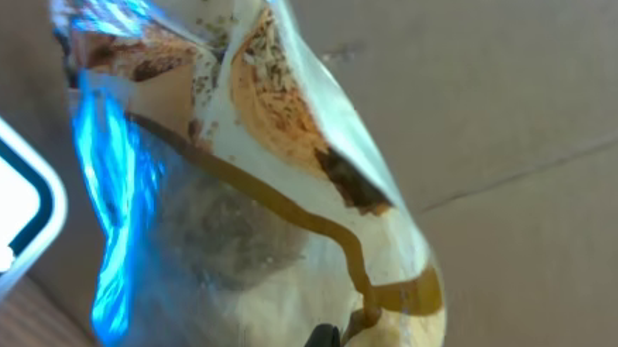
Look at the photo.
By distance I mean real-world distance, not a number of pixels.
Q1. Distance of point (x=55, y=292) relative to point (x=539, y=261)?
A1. 11.3 inches.

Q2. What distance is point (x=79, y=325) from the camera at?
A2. 11.5 inches.

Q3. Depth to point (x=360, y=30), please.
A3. 8.3 inches.

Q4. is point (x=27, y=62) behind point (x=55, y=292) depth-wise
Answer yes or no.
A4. No.

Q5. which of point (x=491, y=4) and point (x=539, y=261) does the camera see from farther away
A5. Point (x=539, y=261).

